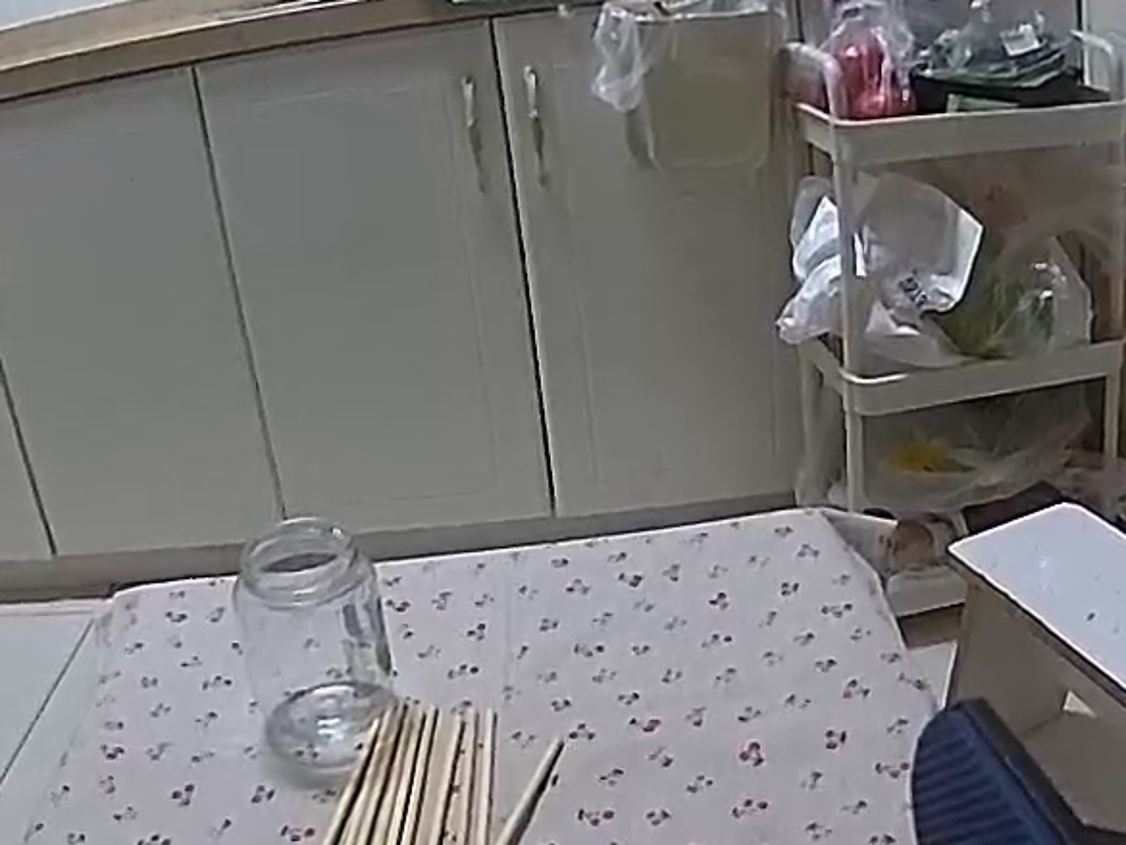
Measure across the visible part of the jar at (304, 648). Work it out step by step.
Real size ≈ 8.0 cm
Edge pixels: (245, 659), (385, 633)
Size in pixels = √((385 - 245)² + (659 - 633)²) = 142 px
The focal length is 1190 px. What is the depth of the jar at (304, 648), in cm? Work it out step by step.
Depth = focal length · real size / size in pixels = 1190 · 8.0 / 142 = 67.0 cm
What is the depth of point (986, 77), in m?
1.114
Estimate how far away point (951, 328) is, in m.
1.202
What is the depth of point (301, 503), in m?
1.653
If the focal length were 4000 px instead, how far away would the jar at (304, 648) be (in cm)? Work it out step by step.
Depth = focal length · real size / size in pixels = 4000 · 8.0 / 142 = 225.4 cm
